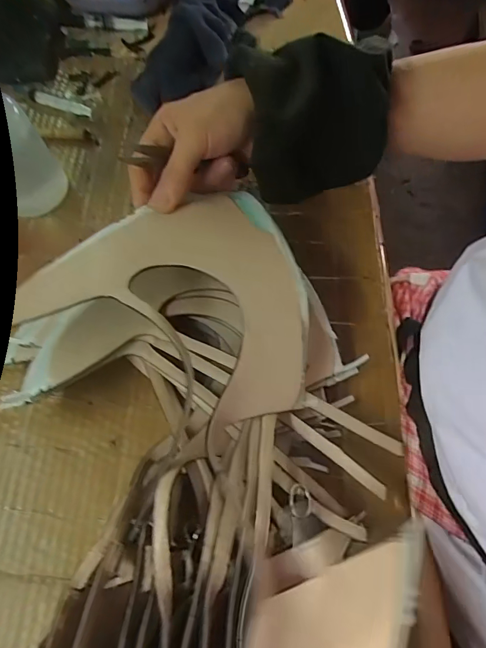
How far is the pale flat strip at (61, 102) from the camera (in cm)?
46.8
